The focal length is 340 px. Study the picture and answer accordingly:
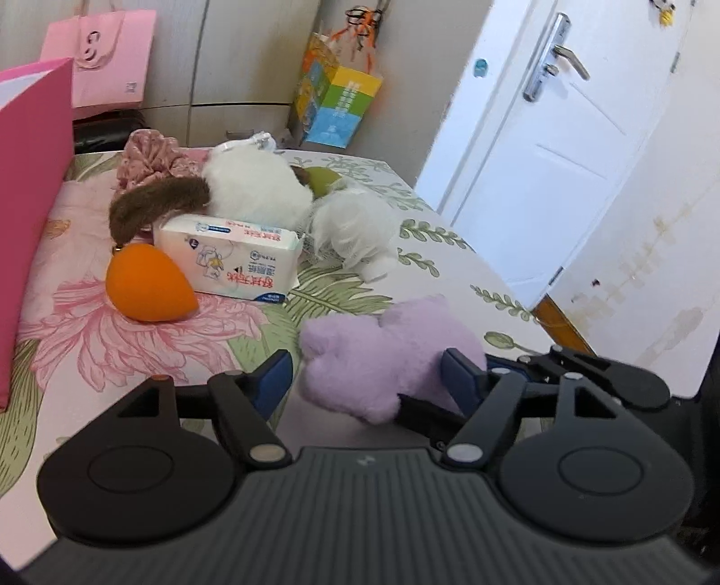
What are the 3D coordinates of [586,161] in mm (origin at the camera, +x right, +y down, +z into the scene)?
(663, -345, 798)

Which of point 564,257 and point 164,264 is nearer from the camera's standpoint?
point 164,264

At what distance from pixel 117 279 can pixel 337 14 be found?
97.6 centimetres

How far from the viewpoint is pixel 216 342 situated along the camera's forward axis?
6.50 inches

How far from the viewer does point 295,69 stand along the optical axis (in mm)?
908

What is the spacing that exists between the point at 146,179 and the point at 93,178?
0.346 ft

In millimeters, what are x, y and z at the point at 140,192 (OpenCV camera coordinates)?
(-118, -45, 144)

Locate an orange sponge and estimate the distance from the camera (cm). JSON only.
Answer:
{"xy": [146, 288], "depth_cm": 14.3}

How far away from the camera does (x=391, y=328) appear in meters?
0.16

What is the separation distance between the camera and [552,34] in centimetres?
44.6

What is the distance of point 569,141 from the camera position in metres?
0.70

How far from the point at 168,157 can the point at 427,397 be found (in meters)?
0.25

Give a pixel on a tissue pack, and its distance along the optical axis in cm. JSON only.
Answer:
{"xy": [234, 256], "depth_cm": 17.3}

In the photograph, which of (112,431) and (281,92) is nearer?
(112,431)

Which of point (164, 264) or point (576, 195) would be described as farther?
point (576, 195)

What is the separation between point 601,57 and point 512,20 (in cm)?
35.2

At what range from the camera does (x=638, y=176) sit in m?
0.94

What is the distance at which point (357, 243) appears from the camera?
0.21 m

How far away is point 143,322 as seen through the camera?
15.5 centimetres
